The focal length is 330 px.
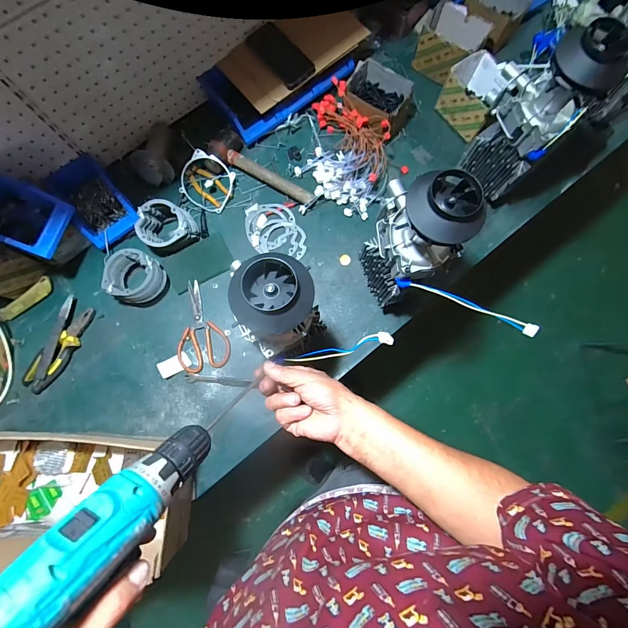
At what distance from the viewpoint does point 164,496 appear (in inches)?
10.68

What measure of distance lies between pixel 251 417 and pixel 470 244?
623 mm

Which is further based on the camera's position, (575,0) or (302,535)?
(575,0)

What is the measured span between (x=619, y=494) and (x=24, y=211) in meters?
2.158

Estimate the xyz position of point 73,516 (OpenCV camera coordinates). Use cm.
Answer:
(-17.2, 14.4, 23.4)

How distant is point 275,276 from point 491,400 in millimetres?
1300

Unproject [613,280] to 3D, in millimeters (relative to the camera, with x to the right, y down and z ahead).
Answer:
(1342, -150, 1470)

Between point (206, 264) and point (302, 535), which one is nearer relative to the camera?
point (302, 535)

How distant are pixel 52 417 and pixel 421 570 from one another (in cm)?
78.0

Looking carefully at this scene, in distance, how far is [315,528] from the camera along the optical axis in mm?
347

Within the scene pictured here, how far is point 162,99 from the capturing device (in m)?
0.754

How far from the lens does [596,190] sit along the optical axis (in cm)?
150.2

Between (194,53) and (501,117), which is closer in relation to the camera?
(501,117)

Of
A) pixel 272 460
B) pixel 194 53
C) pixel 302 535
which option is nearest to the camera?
pixel 302 535

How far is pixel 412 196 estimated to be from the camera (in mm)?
431

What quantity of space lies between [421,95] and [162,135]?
2.122ft

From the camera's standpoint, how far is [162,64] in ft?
2.291

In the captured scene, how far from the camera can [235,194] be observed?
30.64 inches

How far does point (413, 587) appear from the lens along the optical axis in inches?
8.60

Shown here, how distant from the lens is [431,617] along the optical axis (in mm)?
193

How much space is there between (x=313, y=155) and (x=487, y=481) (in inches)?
28.99

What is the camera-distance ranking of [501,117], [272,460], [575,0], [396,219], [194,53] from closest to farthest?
[396,219] < [501,117] < [194,53] < [575,0] < [272,460]

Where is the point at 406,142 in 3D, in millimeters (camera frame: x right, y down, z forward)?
(225, -418, 801)
